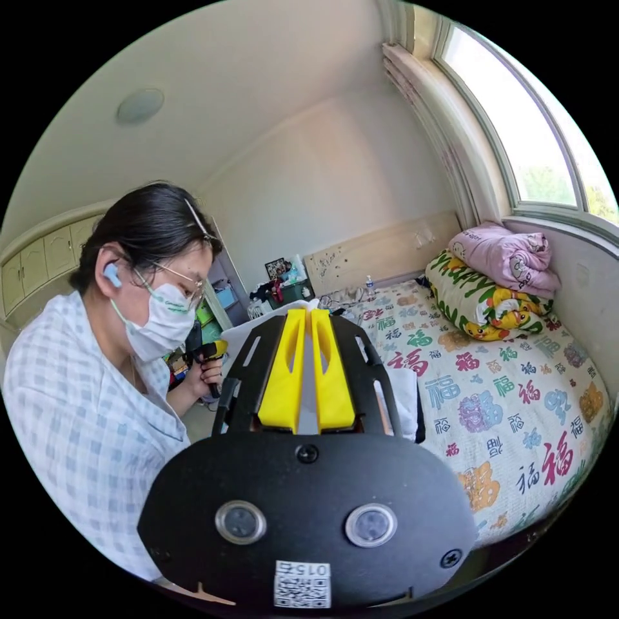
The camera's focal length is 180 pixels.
Using depth, how far is the spot at pixel (431, 307) from the spot at pixel (413, 390)?
A: 0.45 metres
B: 0.90 metres
Answer: B: 0.90 metres
Find the depth of the spot at pixel (413, 390).
A: 0.48 metres
B: 1.20 metres
C: 0.76 metres
D: 1.89 metres
Answer: C: 0.76 metres
How far is the spot at pixel (431, 307) from me, looking through this camera?
A: 0.63 metres
B: 1.36 metres
C: 2.94 metres
Answer: B: 1.36 metres
Along the viewing direction, how far away is the spot at pixel (400, 281)?
A: 2.10 metres
B: 3.05 metres
Answer: A: 2.10 metres
For this image, determine the depth of the spot at pixel (438, 339).
A: 0.21 metres
B: 0.46 metres
C: 0.10 metres
D: 1.01 metres
Answer: D: 1.01 metres
closest to cam between the spot at pixel (430, 313) and the spot at pixel (238, 186)?
A: the spot at pixel (238, 186)
B: the spot at pixel (430, 313)
Answer: B: the spot at pixel (430, 313)
The spot at pixel (280, 290) is how far from the camera?
A: 26.79 metres
B: 5.54 metres
C: 2.52 metres
D: 12.19 metres
Answer: C: 2.52 metres
